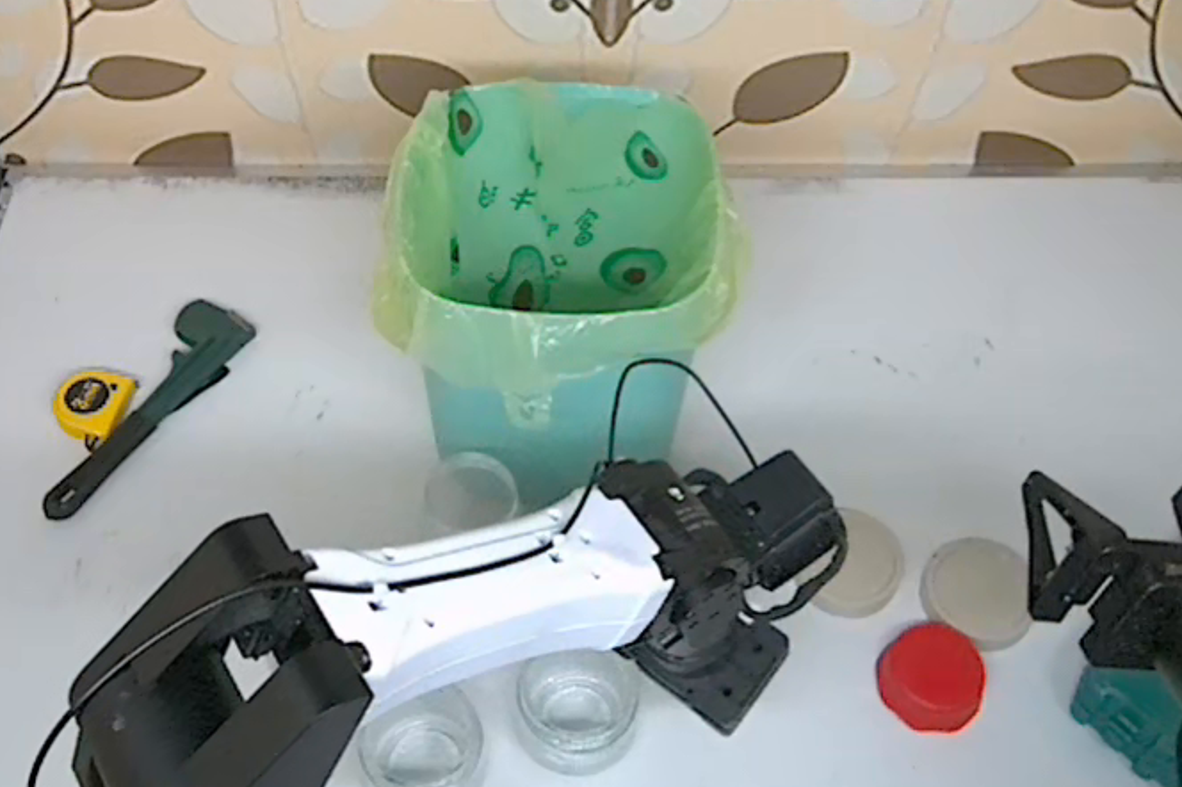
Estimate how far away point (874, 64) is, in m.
1.16
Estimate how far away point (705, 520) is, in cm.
64.2
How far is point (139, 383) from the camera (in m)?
1.07
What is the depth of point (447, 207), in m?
0.93
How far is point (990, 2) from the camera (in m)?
1.12
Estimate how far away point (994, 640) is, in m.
0.92
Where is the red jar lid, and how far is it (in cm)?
(931, 675), 90.0 cm
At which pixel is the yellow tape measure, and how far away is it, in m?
(88, 403), 1.036 m
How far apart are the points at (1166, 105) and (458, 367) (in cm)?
76.8
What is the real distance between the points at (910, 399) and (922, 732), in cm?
28.4
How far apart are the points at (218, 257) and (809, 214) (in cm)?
55.3
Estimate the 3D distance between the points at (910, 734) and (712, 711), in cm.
20.4
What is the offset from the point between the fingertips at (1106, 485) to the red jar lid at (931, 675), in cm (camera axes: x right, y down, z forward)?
-4.2, 15.5, 17.6
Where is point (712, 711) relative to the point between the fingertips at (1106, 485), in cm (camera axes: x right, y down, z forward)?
-21.2, 13.7, 3.9
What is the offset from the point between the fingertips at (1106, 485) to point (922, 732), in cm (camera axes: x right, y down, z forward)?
-5.2, 19.0, 16.3
